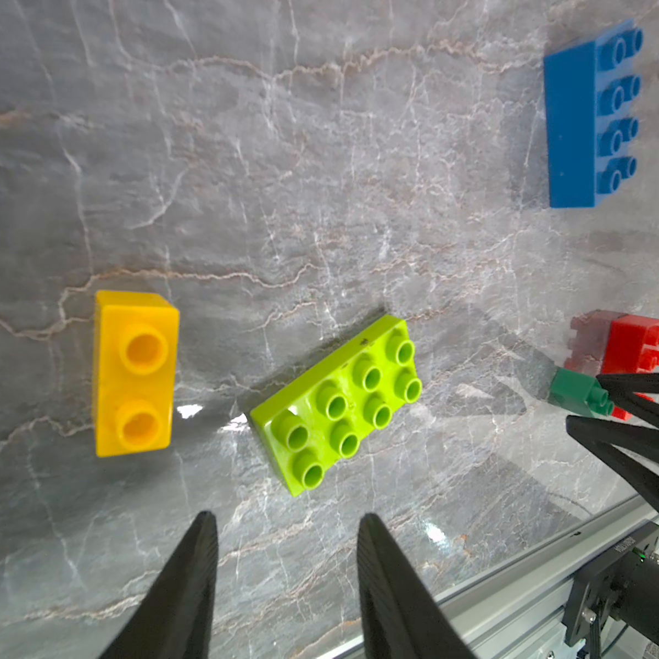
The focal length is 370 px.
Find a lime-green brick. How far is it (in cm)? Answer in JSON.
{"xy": [340, 401], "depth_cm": 12.2}
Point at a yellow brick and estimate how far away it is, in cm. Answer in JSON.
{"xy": [135, 319], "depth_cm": 7.5}
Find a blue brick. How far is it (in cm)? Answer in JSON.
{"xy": [593, 85], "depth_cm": 15.1}
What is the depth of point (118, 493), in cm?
10.2
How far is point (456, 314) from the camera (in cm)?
16.3
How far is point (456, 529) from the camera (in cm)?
20.7
